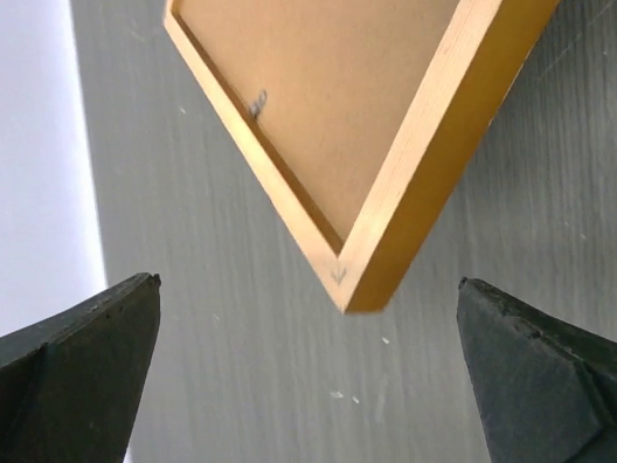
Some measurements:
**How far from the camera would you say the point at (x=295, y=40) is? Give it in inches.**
About 9.4 in from the camera.

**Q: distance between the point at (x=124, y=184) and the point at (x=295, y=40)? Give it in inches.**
About 14.1 in apart.

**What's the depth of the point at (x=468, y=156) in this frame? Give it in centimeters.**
15.1 cm or so.

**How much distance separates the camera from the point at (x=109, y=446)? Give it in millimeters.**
It's about 115 mm away.

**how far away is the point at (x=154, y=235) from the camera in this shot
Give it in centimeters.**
50.9 cm or so.

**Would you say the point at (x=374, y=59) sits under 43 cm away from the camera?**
Yes.

